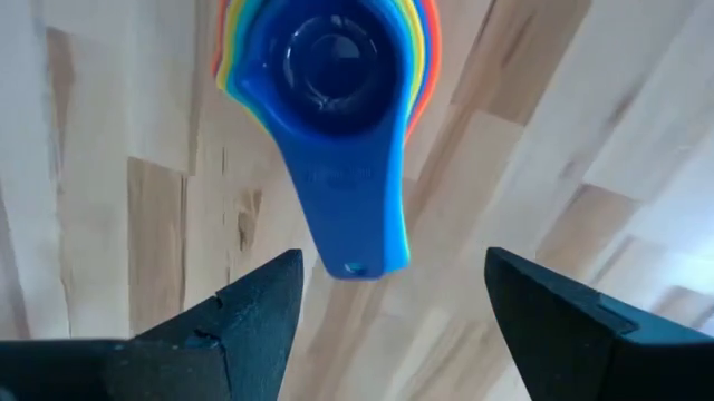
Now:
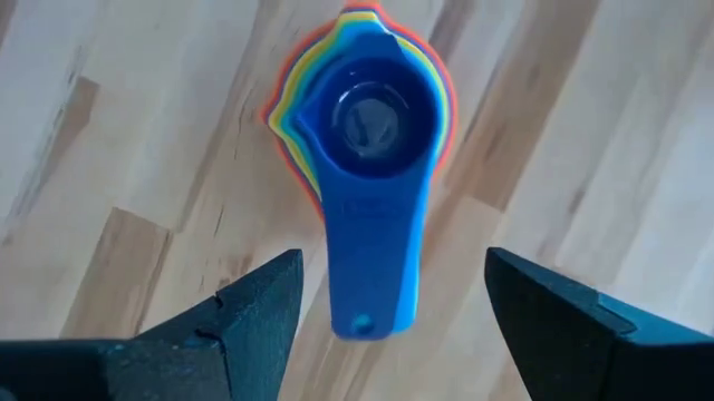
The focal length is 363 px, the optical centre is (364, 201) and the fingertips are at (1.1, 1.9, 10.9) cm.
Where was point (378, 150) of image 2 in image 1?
[345, 101]
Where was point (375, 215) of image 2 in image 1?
[345, 178]
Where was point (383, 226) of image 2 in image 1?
[355, 188]
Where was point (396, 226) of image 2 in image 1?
[369, 186]
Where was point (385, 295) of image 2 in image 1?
[371, 244]
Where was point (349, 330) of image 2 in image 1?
[343, 273]
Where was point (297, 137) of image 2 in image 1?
[246, 102]
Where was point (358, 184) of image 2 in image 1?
[321, 149]
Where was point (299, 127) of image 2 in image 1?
[245, 92]
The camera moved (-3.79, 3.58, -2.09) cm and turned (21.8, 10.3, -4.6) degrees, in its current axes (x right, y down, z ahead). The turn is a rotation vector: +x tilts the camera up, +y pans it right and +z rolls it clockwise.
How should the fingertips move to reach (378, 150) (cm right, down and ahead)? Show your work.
In image 1: (345, 101)
Lens distortion: small
With the camera's turn undone = (345, 101) rotated by (-21.8, -10.3, 4.6) degrees = (282, 237)
Disparity in x = 282 − 378 = -96 px
Pixels from centre = 282 − 364 = -82 px
Depth = (focal length × move right − pixels from centre × move ahead) / disparity = (363 × (-3.79) − (-82) × (-2.09)) / (-96) = (-1375.77 − 171.38) / (-96) = -1547.15 / (-96) = 16.1 cm
Right of the camera = (x − centre x) × depth / focal length = (378 − 364) × 16.1 / 363 = 0.6 cm
Down from the camera = (y − centre y) × depth / focal length = (150 − 201) × 16.1 / 363 = -2.3 cm
From the fingertips = (right, down, depth) − fingertips = (0.6, -2.3, 16.1) − (1.1, 1.9, 10.9) = (-0.5, -4.2, 5.2) cm
Between the fingers? no
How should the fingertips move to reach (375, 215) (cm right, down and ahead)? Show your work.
In image 1: (345, 178)
Lens distortion: small
With the camera's turn undone = (345, 178) rotated by (-21.8, -10.3, 4.6) degrees = (271, 317)
Disparity in x = 271 − 375 = -104 px
Pixels from centre = 271 − 364 = -93 px
Depth = (focal length × move right − pixels from centre × move ahead) / disparity = (363 × (-3.79) − (-93) × (-2.09)) / (-104) = (-1375.77 − 194.37) / (-104) = -1570.14 / (-104) = 15.1 cm
Right of the camera = (x − centre x) × depth / focal length = (375 − 364) × 15.1 / 363 = 0.5 cm
Down from the camera = (y − centre y) × depth / focal length = (215 − 201) × 15.1 / 363 = 0.6 cm
From the fingertips = (right, down, depth) − fingertips = (0.5, 0.6, 15.1) − (1.1, 1.9, 10.9) = (-0.6, -1.3, 4.2) cm
Between the fingers? no
